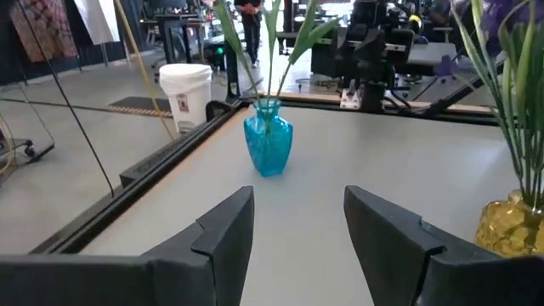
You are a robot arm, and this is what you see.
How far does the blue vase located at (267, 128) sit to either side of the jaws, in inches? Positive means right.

-0.9

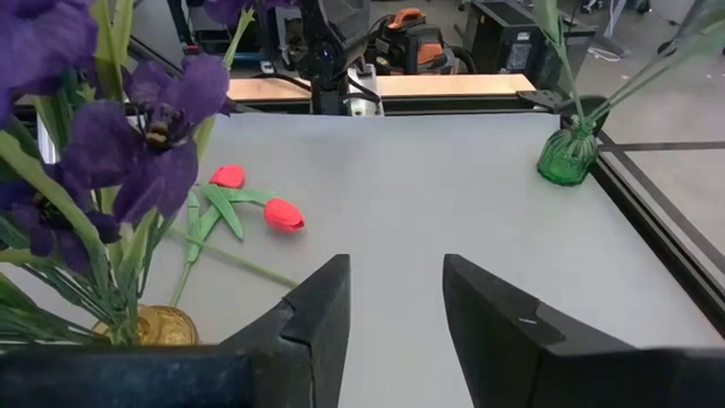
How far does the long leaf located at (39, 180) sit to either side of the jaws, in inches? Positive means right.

-3.1

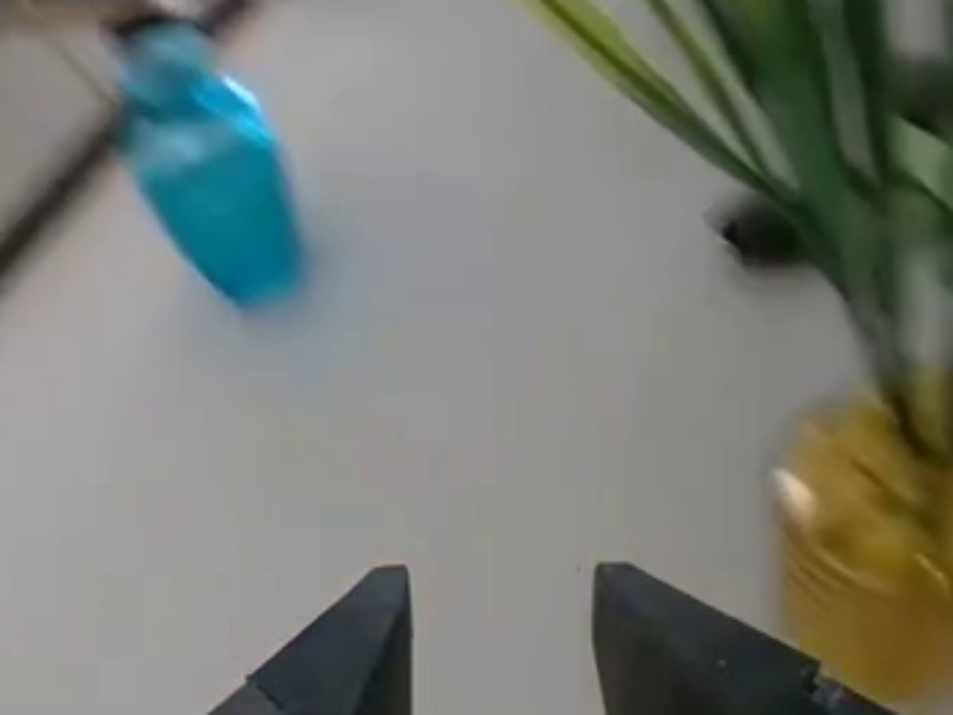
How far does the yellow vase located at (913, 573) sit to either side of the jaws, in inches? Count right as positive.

+4.9

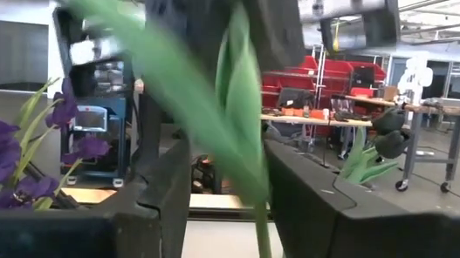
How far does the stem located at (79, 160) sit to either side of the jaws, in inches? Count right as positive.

-5.1

